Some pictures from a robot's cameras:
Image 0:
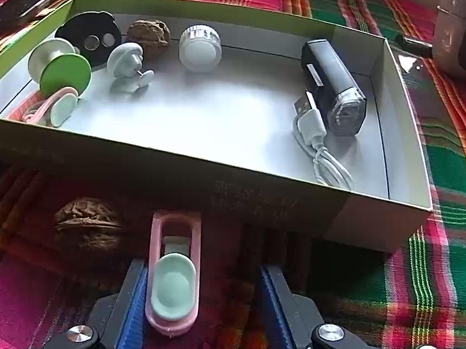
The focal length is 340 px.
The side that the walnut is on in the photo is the left.
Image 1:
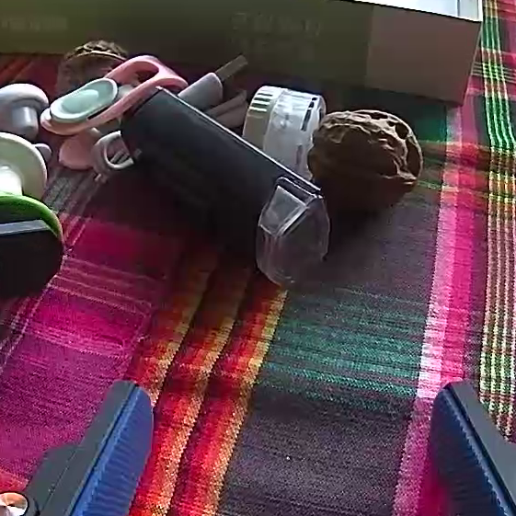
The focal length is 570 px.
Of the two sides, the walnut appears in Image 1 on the right.
